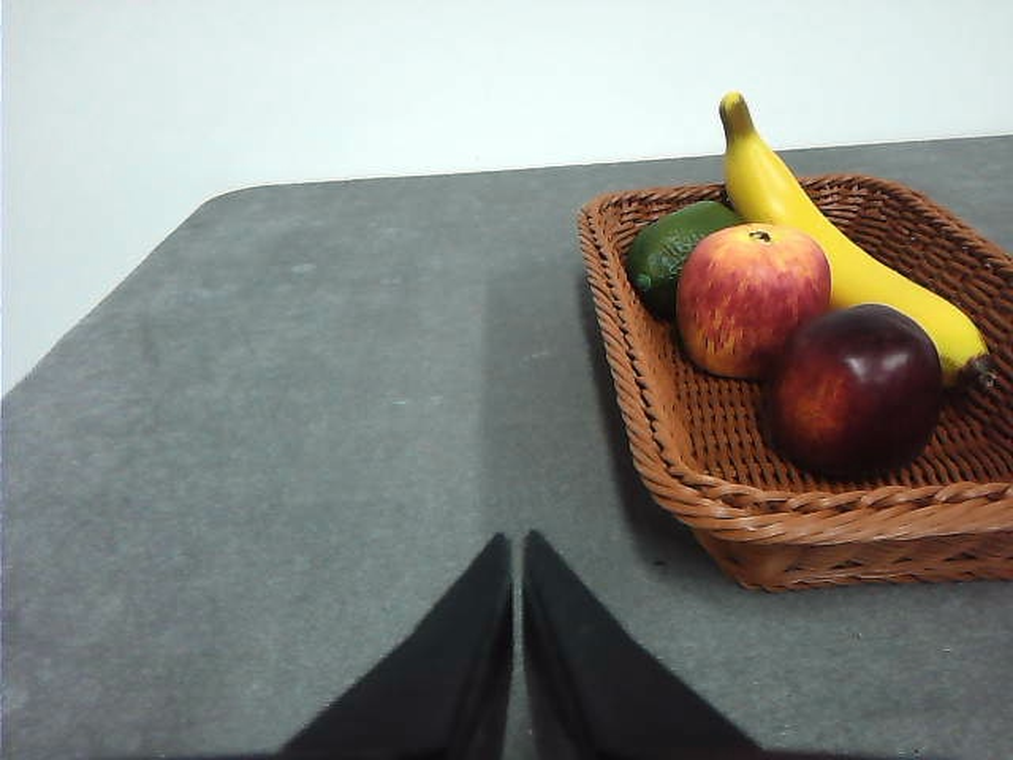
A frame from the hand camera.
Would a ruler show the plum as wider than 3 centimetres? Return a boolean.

True

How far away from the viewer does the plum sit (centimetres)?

The plum sits about 25.7 centimetres away.

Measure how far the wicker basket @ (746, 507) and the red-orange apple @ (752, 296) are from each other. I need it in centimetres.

Close to 13.5 centimetres.

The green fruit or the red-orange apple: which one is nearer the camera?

That's the red-orange apple.

